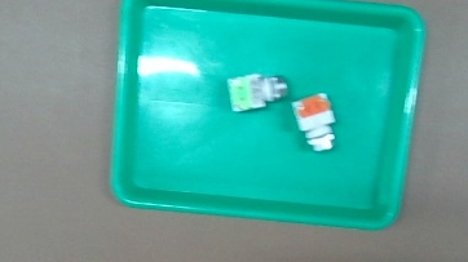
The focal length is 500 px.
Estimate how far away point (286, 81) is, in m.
0.584
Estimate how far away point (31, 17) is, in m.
0.575
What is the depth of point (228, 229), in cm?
61.5
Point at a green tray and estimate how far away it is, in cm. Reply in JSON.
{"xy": [189, 154], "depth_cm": 60.1}
